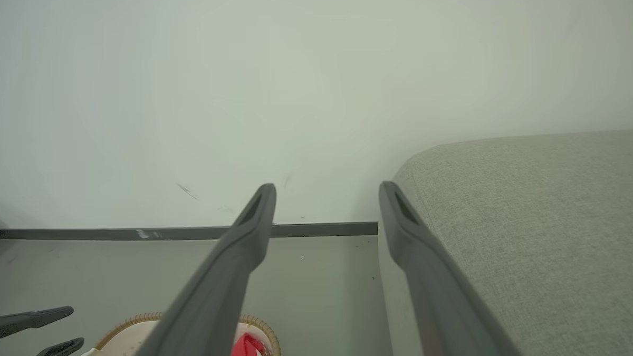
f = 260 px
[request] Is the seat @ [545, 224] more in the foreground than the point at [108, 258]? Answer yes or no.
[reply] yes
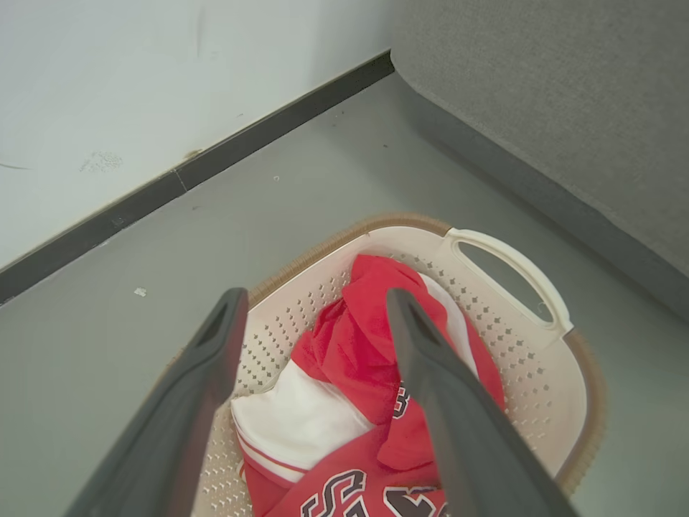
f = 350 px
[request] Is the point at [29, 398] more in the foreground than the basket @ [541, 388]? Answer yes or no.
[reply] no
